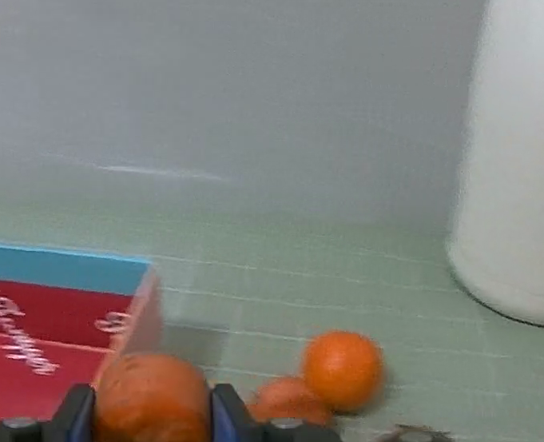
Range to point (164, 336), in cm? 32 cm
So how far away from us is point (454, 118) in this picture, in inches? 17 in
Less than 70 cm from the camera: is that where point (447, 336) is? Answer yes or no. yes
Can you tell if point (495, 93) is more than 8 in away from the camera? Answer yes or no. yes
